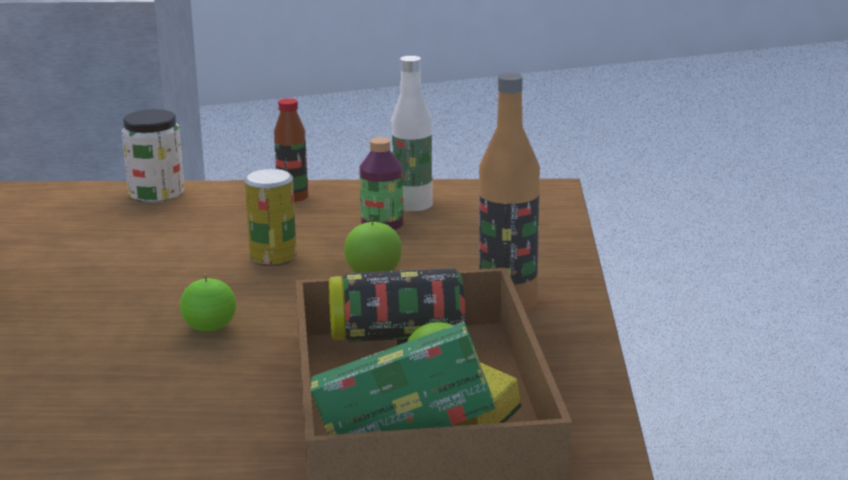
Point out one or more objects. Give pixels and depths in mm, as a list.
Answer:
- can [270,217]: 1843 mm

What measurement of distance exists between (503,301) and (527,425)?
356mm

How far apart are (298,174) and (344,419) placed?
815 mm

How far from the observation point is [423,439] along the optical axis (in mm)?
1312

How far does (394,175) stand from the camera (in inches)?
77.20

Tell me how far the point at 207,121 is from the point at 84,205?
2713 mm

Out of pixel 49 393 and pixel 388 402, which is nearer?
pixel 388 402

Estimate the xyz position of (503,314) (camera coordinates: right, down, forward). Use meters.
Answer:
(0.098, 0.092, 1.665)

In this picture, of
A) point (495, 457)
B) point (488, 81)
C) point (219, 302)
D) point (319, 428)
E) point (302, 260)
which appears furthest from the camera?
point (488, 81)

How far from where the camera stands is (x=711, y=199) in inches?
157.54

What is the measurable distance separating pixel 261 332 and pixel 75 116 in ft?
4.713

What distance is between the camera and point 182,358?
1.623 meters

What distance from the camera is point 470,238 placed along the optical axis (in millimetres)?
1958

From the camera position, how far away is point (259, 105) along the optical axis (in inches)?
195.04

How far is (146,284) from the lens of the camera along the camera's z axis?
1.824 meters

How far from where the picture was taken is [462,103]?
194.55 inches

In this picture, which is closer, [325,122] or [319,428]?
[319,428]

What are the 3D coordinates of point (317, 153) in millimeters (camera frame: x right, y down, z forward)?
(-350, -284, 4441)
